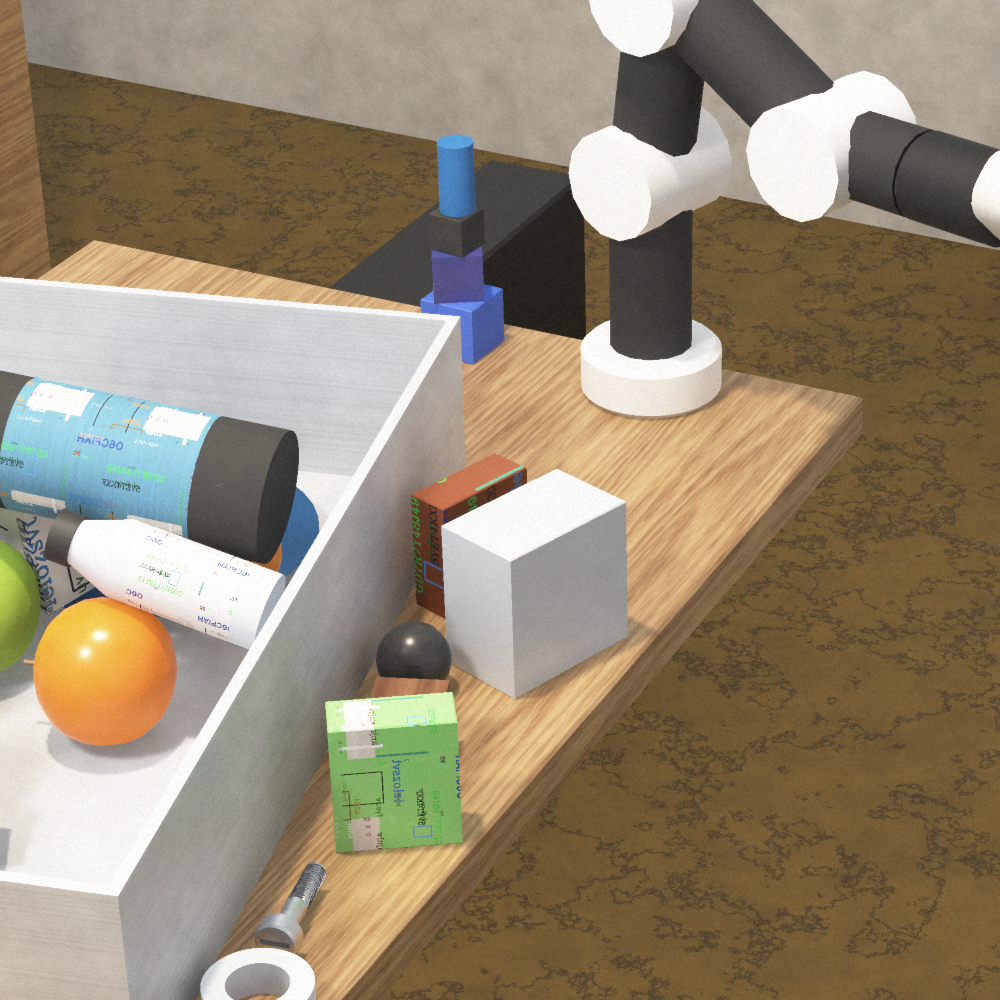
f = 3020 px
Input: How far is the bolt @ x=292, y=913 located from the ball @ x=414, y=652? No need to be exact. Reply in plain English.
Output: Approximately 0.2 meters.
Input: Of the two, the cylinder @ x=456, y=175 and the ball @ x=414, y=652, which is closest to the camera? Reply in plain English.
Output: Going with the ball.
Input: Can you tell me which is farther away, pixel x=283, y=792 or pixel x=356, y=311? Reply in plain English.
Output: Pixel x=356, y=311 is further away.
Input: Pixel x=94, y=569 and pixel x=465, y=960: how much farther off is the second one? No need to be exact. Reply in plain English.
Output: Around 1.3 meters, I think.
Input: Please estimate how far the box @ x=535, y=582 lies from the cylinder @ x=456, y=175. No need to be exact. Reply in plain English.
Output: It comes to 0.4 meters.
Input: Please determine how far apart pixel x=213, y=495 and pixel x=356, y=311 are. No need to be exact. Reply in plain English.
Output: About 0.3 meters, straight-line.
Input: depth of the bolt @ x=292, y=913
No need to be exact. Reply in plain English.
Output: Close to 1.5 meters.
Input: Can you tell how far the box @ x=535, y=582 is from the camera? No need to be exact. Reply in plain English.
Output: Its depth is about 1.7 meters.
